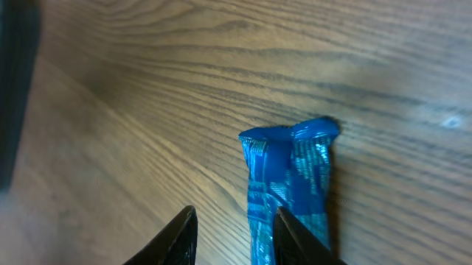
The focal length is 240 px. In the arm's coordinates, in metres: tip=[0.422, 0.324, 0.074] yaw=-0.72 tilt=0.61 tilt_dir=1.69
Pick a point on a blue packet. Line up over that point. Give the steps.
Blue packet: at (285, 151)
Where the gripper would land: (274, 188)
Gap right in the picture ≈ 0.004 m
Gap up in the picture ≈ 0.021 m
Picture right, in the arm's axes = (cos(yaw), sin(yaw)) = (cos(-0.72), sin(-0.72)) = (0.752, -0.659)
Picture up, in the arm's axes = (-sin(yaw), cos(yaw)) = (0.659, 0.752)
Move = gap right * picture right + gap up * picture up = 0.004 * (0.752, -0.659) + 0.021 * (0.659, 0.752) = (0.017, 0.013) m
New position = tip + move = (0.422, 0.324) + (0.017, 0.013) = (0.439, 0.337) m
Length of the move = sqrt(0.017^2 + 0.013^2) = 0.021 m
Lined up before moving (within 0.02 m)? 0.021 >= 0.02, so no
